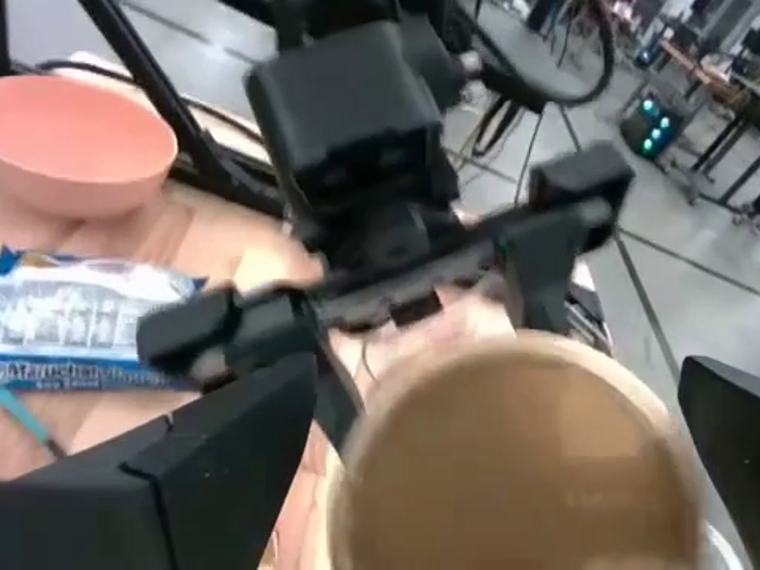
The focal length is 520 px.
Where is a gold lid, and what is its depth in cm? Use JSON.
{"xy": [518, 456], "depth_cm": 8.4}
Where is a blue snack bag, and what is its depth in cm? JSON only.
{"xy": [46, 333], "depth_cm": 35.0}
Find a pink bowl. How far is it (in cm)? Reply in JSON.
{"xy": [75, 148], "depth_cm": 47.9}
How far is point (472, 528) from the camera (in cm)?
8.2
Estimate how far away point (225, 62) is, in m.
2.519
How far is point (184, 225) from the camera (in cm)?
51.4
